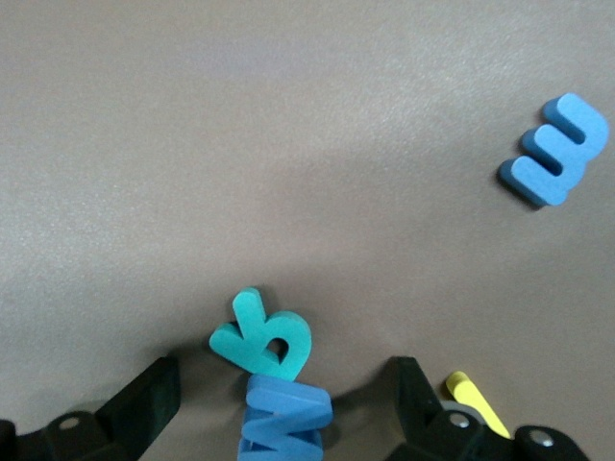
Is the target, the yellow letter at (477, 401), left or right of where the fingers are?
Right
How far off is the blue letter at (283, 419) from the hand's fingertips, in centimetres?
3.4 centimetres
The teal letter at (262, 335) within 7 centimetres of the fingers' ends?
Yep
